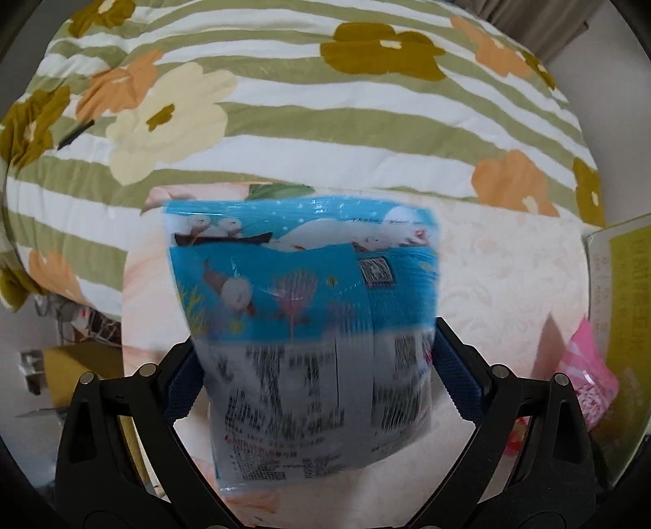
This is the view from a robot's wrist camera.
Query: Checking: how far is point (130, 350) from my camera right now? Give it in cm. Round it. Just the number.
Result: 10
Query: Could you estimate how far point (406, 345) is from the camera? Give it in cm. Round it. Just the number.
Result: 8
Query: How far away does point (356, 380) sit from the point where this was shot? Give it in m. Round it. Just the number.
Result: 0.08
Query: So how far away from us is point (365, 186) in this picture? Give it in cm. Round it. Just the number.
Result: 33
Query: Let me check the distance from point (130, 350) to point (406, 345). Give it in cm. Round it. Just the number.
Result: 14
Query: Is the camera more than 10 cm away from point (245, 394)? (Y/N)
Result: N
